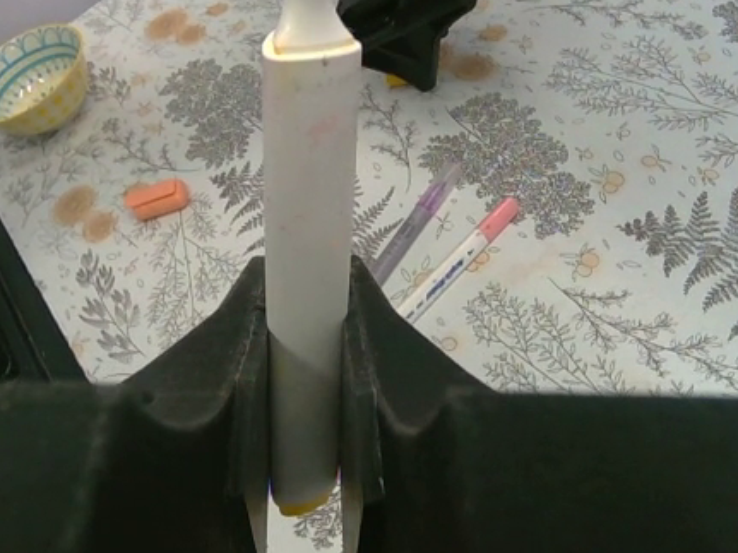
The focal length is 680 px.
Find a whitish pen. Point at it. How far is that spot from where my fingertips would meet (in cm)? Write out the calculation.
Where the fingertips would meet: pixel (309, 272), depth ≈ 14.9 cm
Whitish pen: pixel (310, 196), depth ≈ 9.3 cm
Ahead = object depth - fingertip depth = 9.3 - 14.9 = -5.6 cm
Right of the fingertips ≈ 0.1 cm
Down from the fingertips ≈ -1.8 cm
Straight-line distance = sqrt(ahead^2 + right^2 + down^2) = sqrt((-5.6)^2 + 0.1^2 + (-1.8)^2) = 5.9 cm
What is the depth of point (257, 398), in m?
0.083
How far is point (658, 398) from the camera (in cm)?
3.5
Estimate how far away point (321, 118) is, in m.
0.088
